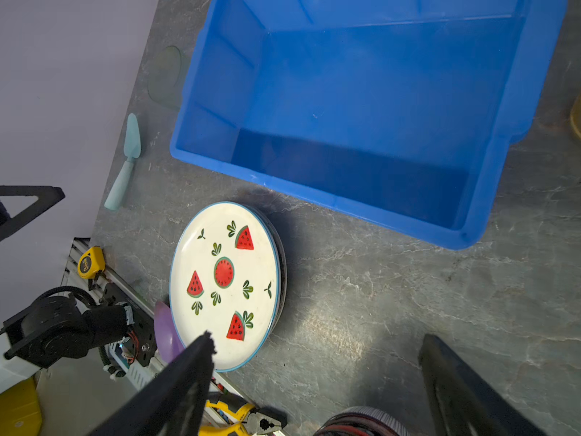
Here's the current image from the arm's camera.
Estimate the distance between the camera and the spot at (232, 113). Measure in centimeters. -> 39.1
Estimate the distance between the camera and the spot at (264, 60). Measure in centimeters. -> 39.4
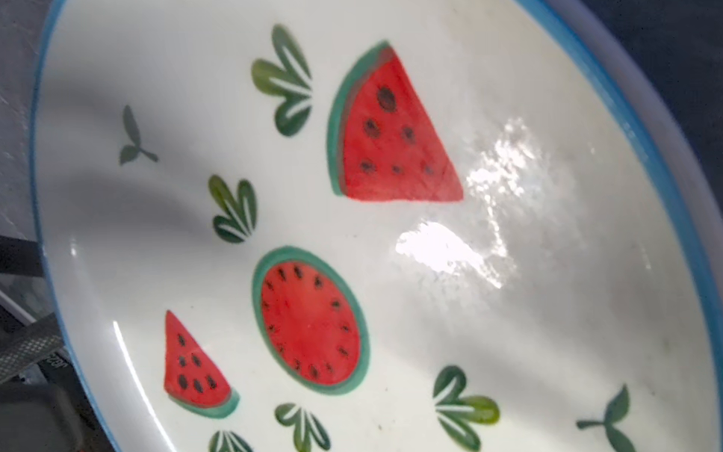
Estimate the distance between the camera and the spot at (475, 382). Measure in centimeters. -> 11.4
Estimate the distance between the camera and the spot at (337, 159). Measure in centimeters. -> 12.5
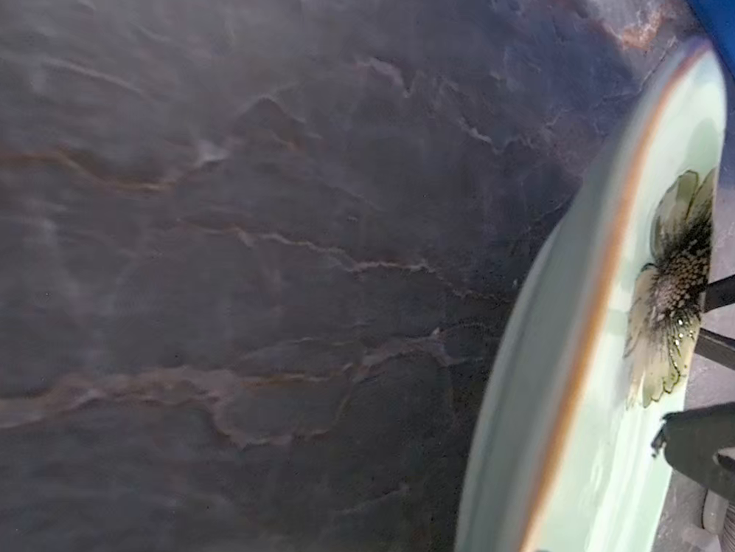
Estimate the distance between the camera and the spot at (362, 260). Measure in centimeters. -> 12.1
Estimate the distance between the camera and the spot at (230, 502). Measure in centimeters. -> 11.2
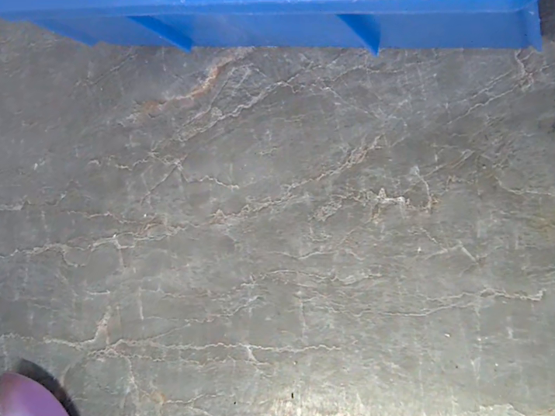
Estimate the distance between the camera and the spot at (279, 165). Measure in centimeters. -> 37.0
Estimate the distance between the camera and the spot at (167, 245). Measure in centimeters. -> 41.7
